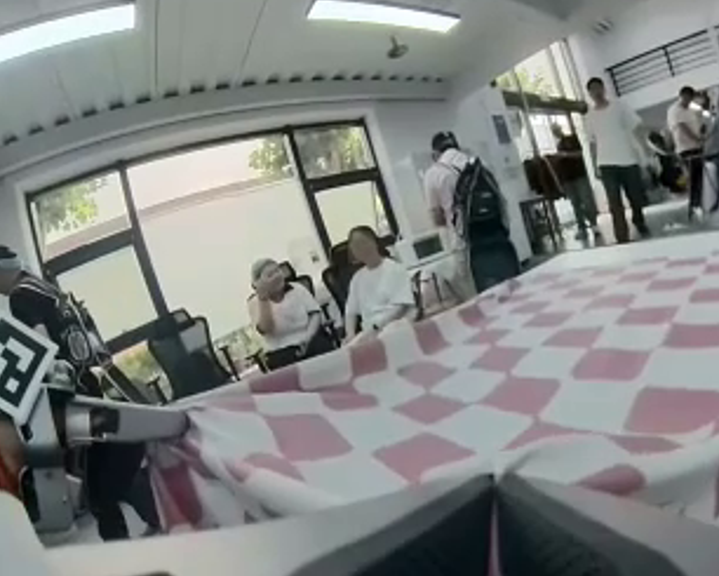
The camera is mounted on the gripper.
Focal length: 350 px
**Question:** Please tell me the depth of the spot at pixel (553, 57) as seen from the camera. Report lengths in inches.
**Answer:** Roughly 214.5 in.

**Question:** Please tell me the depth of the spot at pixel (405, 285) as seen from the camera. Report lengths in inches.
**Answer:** Roughly 87.0 in.

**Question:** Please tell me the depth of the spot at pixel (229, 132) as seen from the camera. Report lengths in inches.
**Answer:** Roughly 143.0 in.

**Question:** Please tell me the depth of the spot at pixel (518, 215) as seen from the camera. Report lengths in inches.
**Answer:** Roughly 166.1 in.

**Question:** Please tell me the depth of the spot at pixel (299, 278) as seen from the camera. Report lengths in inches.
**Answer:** Roughly 113.4 in.

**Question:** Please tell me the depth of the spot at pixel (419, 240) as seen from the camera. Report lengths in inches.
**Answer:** Roughly 126.4 in.

